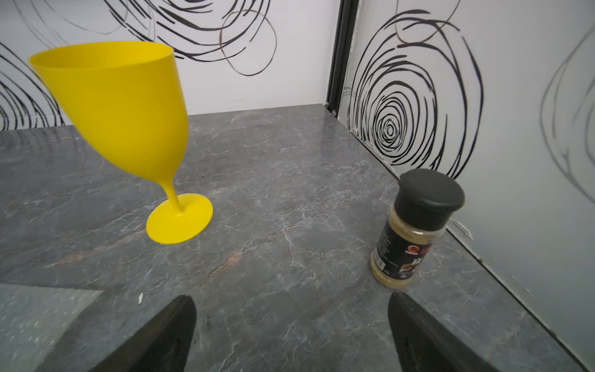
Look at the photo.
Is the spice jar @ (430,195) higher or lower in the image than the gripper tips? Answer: Higher.
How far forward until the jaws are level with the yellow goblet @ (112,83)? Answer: ~7.8 cm.
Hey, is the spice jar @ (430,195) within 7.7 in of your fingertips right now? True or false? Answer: True.
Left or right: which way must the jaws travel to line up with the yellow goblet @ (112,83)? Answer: Left.
